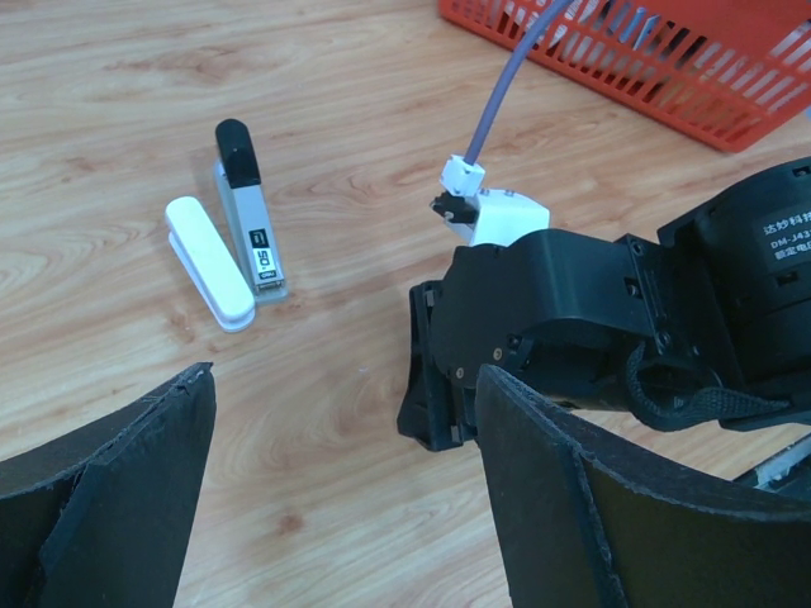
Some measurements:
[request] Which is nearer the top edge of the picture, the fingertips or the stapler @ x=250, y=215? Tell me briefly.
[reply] The stapler @ x=250, y=215 is nearer the top of the picture than the fingertips.
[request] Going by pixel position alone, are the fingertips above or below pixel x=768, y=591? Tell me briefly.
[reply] In the 2D image, the fingertips are above pixel x=768, y=591.
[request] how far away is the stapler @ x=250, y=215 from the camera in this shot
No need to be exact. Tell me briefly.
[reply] Roughly 428 millimeters from the viewpoint.
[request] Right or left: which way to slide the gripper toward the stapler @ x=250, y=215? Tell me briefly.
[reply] From what I can see, left.
